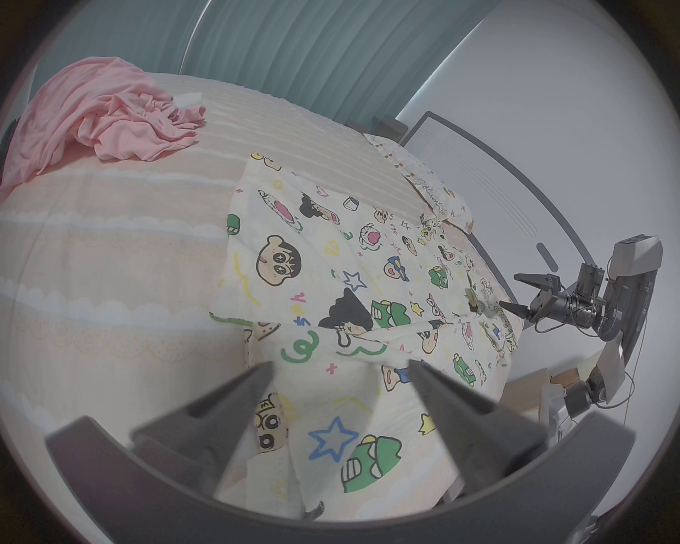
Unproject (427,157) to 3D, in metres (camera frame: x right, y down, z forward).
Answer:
(0.605, -0.784, 1.049)

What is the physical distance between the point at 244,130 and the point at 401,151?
0.834m

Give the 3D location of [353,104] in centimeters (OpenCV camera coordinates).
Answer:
(12.3, -136.2, 116.1)

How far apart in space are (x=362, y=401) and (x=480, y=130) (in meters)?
1.443

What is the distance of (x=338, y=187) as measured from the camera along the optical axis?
31.3 centimetres

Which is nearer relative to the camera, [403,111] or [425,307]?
[425,307]

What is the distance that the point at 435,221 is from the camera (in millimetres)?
423

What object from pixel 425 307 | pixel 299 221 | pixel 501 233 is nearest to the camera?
pixel 299 221

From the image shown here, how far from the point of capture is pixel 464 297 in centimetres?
33.5

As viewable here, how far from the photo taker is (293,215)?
198mm

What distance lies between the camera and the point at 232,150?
0.221 meters

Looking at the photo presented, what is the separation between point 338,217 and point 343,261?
7.8 cm

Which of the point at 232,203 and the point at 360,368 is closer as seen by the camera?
the point at 360,368

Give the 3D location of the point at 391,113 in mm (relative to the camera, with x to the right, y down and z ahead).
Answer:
(468, -1406, 1278)

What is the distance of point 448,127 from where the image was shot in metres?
0.924

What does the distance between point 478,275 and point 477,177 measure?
790 millimetres

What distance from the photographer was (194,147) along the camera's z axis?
0.183 metres

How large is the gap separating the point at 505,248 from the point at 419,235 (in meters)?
0.730

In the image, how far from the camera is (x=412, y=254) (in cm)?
30.2

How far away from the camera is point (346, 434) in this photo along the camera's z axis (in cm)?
8.4

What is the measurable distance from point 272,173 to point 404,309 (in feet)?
0.741

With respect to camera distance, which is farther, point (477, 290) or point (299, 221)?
point (477, 290)

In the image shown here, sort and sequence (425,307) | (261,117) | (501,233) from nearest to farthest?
1. (425,307)
2. (261,117)
3. (501,233)
